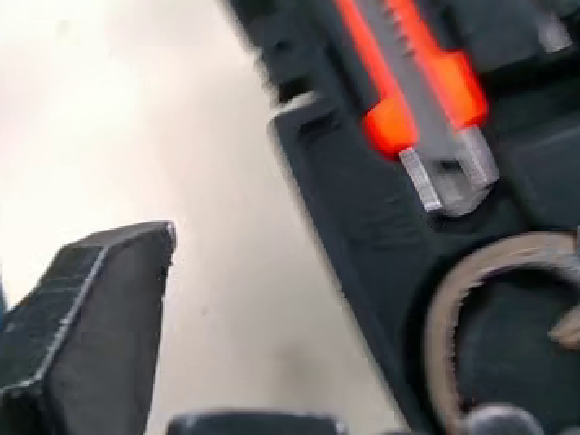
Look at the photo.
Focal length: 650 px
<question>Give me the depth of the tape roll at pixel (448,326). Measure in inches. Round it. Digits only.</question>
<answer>6</answer>
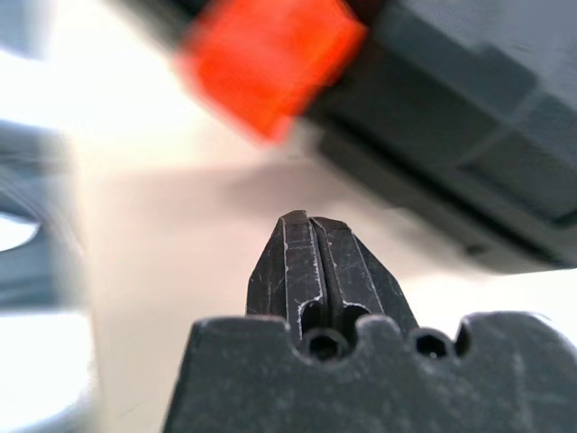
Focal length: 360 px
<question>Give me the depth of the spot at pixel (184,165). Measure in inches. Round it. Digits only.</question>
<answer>5</answer>
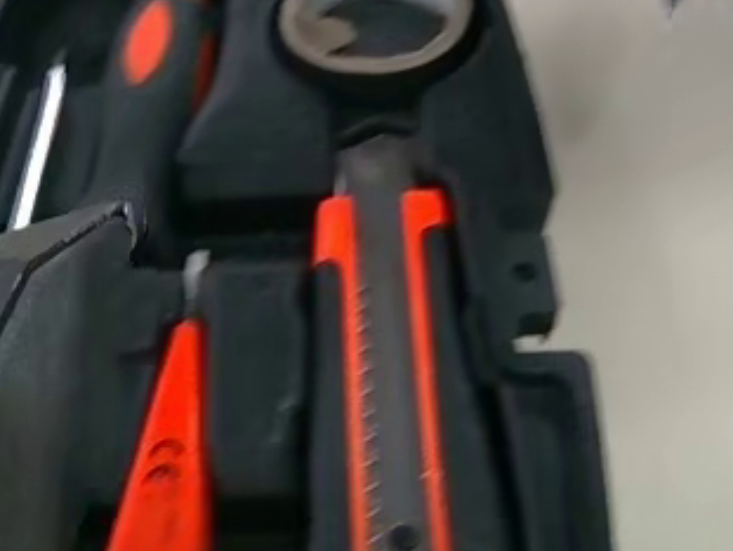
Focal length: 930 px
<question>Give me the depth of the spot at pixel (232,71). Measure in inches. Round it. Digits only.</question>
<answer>9</answer>
